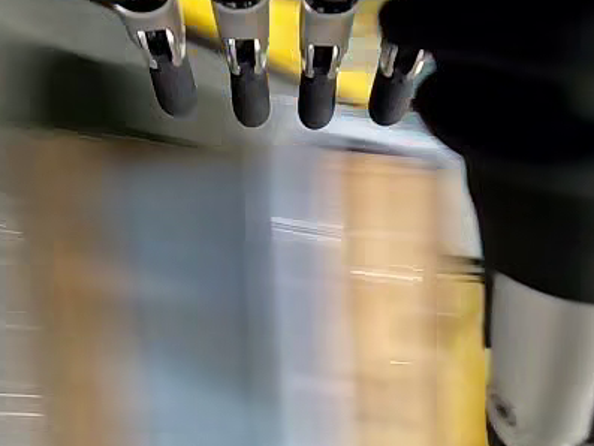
Depth to point [536, 364], please.
(1) 9.1 centimeters
(2) 14.5 centimeters
-> (2)
Does point [551, 270] lie farther from the camera than point [569, 385]?
(1) Yes
(2) No
-> (2)
Point [548, 324] from point [485, 250], distance?
(1) 6.2 centimeters
(2) 3.0 centimeters
-> (2)
From this vantage point, how far off is point [548, 324]?
(1) 26.5 centimeters
(2) 18.5 centimeters
(3) 12.9 centimeters
(4) 9.0 centimeters
-> (3)
